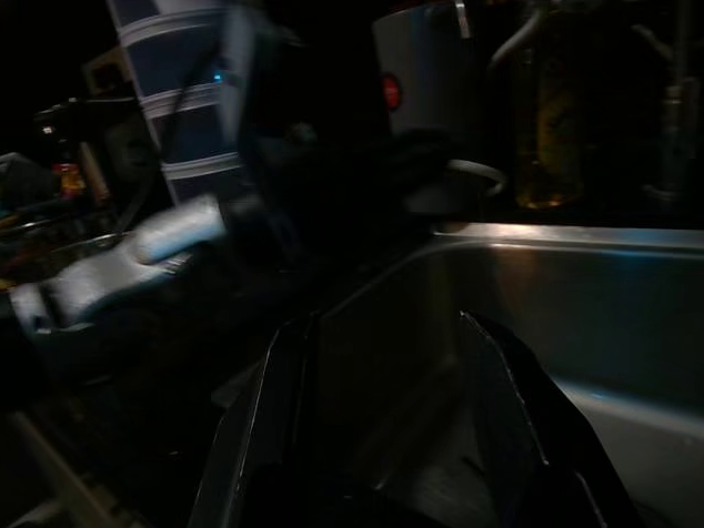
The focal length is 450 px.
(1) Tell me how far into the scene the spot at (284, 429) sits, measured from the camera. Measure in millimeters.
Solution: It's roughly 70 millimeters from the lens.
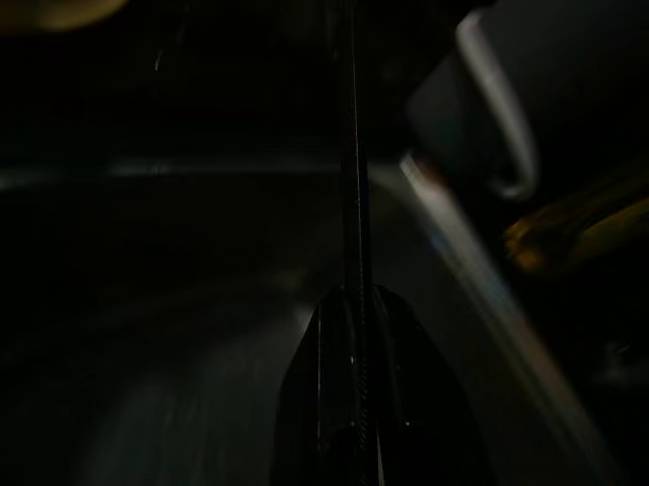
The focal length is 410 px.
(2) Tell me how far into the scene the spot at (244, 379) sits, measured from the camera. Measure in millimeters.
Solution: It's roughly 393 millimeters from the lens.
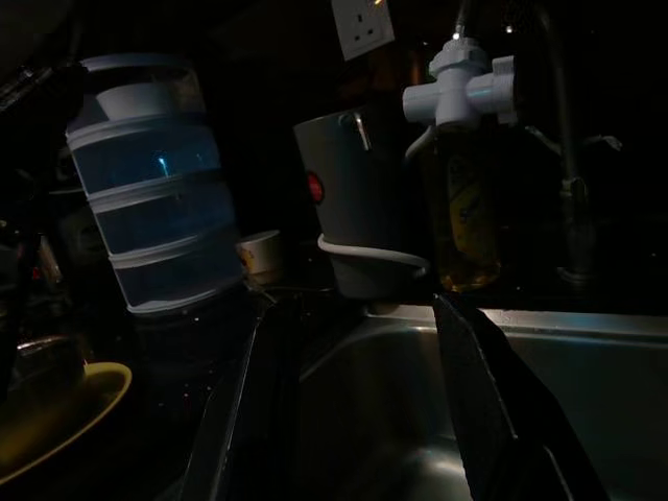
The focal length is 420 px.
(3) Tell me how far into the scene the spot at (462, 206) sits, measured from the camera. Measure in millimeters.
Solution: It's roughly 466 millimeters from the lens.
